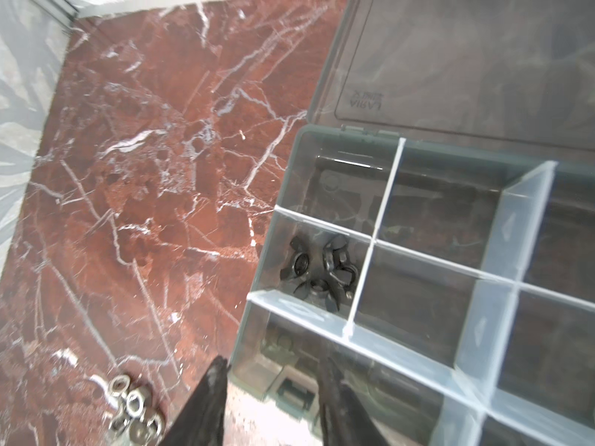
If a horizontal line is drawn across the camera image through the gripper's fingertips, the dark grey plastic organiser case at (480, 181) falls above it.
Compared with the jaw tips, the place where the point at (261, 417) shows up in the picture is lower.
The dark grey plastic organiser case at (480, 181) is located 7.7 in from the end effector's fingertips.
